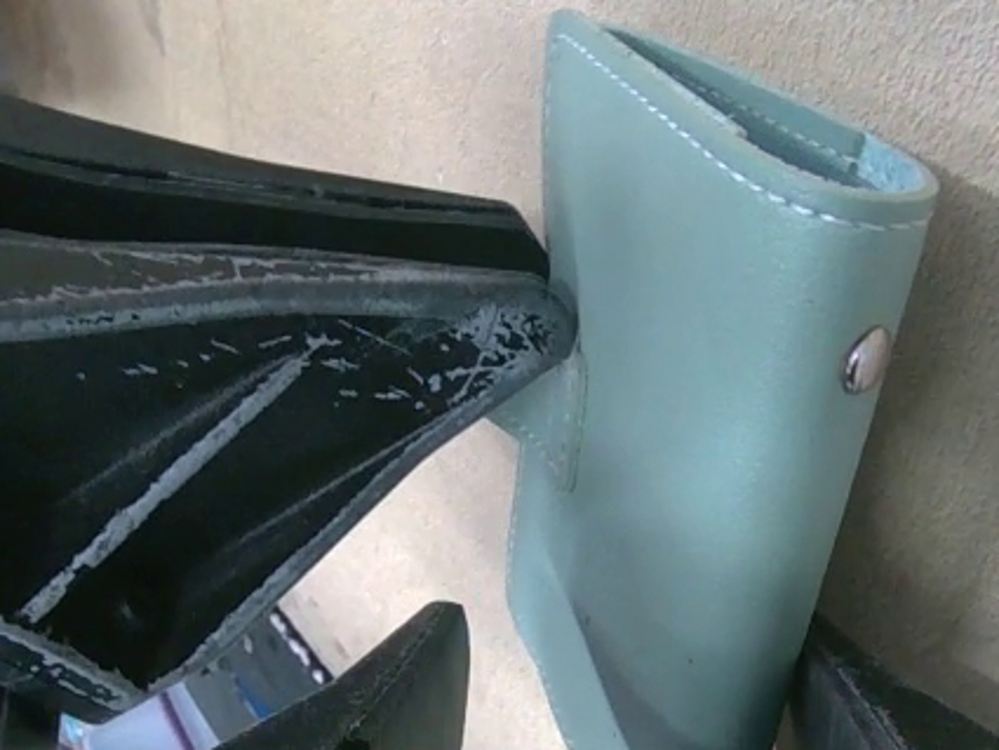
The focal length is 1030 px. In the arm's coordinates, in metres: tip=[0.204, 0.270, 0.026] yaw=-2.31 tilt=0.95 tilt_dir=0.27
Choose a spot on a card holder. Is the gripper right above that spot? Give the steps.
Card holder: at (699, 405)
Where the gripper would land: (619, 619)
Error right in the picture ≈ 0.024 m
Error up in the picture ≈ 0.041 m
Picture right, in the arm's axes = (cos(yaw), sin(yaw)) = (cos(-2.31), sin(-2.31)) = (-0.674, -0.739)
Picture up, in the arm's axes = (-sin(yaw), cos(yaw)) = (0.739, -0.674)
Move = error right × picture right + error up × picture up = 0.024 × (-0.674, -0.739) + 0.041 × (0.739, -0.674) = (0.014, -0.045) m
Target = tip + move = (0.204, 0.270) + (0.014, -0.045) = (0.218, 0.225) m
Distance to move = √(0.014² + (-0.045)²) = 0.047 m
Lined up (within 0.02 m)? 0.047 ≥ 0.02, so no
